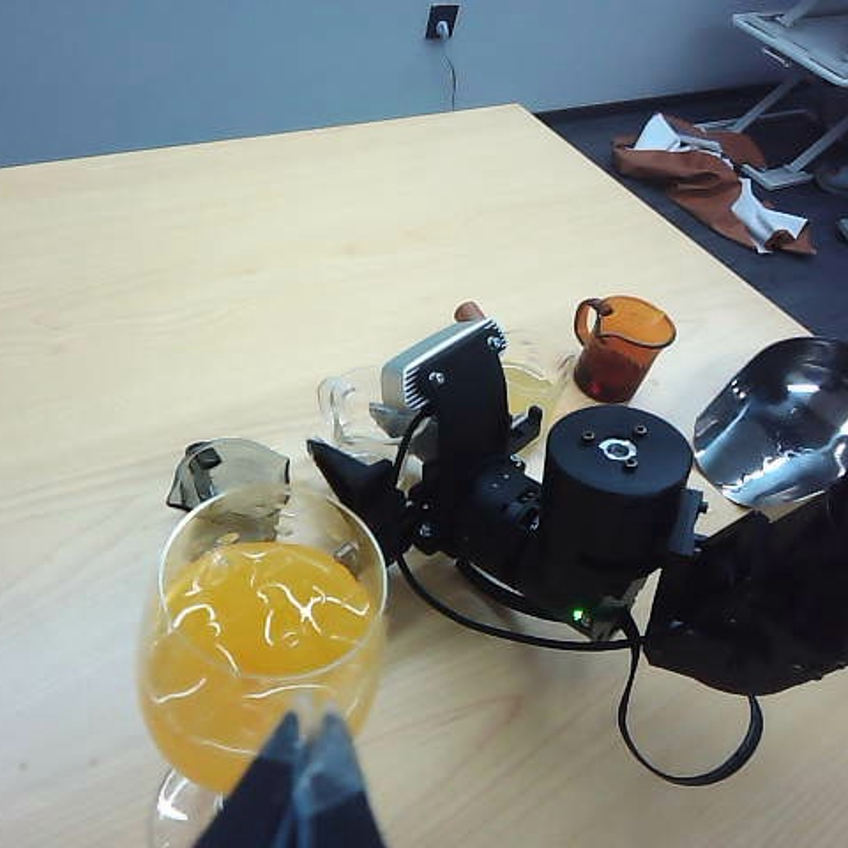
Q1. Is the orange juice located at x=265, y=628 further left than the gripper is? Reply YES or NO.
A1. YES

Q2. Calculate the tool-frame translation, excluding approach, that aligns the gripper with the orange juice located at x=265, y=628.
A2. 0.029 m to the left and 0.096 m down.

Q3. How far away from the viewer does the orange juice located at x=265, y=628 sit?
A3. Approximately 0.248 m.

